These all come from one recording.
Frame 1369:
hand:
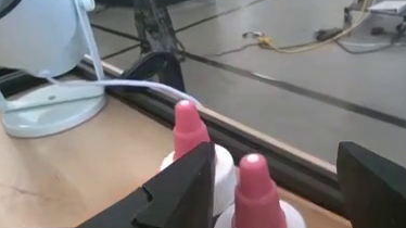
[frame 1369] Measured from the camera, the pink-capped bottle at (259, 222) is 0.09 metres away.
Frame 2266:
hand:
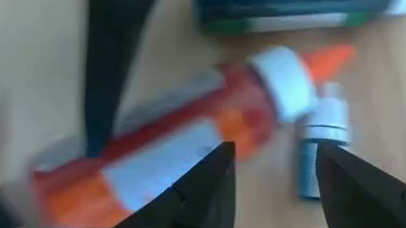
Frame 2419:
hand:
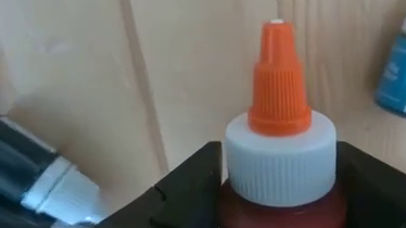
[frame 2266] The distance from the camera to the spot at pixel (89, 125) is 0.10 metres.
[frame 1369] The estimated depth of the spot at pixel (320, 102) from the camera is 1.91 metres.
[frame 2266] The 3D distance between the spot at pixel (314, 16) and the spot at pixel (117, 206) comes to 0.10 metres.
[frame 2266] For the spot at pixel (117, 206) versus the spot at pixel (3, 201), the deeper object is the spot at pixel (3, 201).
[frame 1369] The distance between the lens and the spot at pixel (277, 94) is 2.08 metres.
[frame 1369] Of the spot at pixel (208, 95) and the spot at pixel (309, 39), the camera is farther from the spot at pixel (309, 39).
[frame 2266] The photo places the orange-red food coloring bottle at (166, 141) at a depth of 0.11 metres.
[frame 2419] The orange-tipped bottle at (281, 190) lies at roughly 0.08 metres from the camera.
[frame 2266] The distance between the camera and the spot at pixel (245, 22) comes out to 0.14 metres.
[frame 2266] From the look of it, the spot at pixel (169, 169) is 0.11 metres from the camera.
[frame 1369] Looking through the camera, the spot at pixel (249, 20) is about 3.35 metres away.
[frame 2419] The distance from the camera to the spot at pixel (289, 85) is 0.08 metres.
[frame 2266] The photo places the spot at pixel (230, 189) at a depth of 0.09 metres.
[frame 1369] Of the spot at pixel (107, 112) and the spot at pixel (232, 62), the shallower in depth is the spot at pixel (107, 112).
